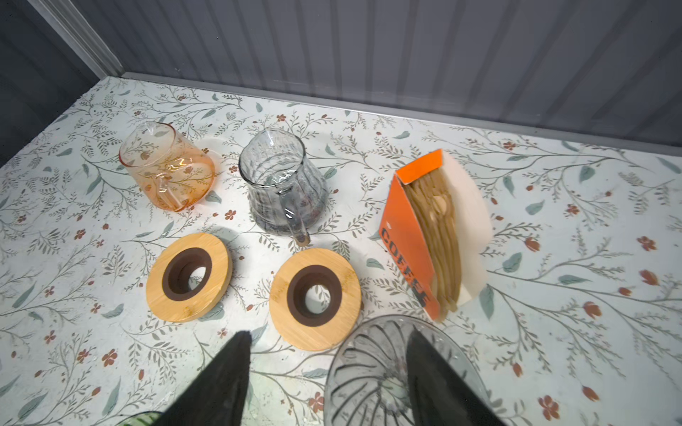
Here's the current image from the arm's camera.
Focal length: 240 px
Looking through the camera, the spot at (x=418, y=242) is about 20.8 cm away.
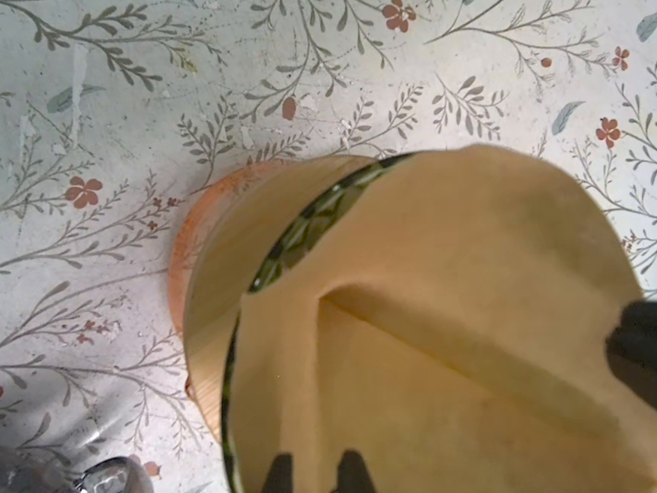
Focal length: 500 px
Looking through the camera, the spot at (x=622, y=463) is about 12.2 cm away.
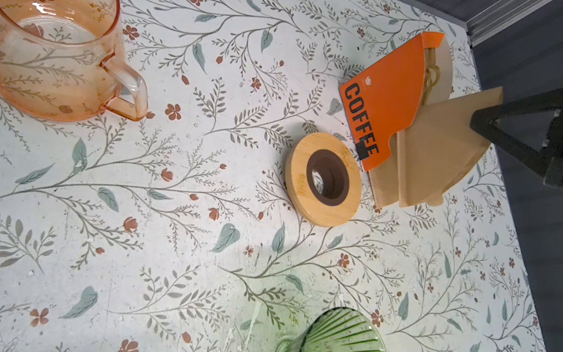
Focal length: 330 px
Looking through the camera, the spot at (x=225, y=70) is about 35.7 cm away.
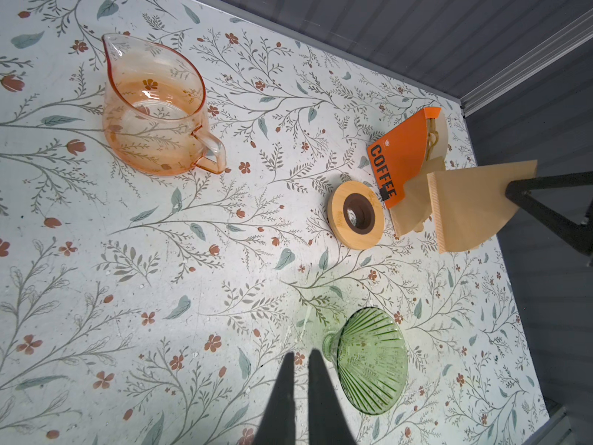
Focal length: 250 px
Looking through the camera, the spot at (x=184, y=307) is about 26.4 cm away.
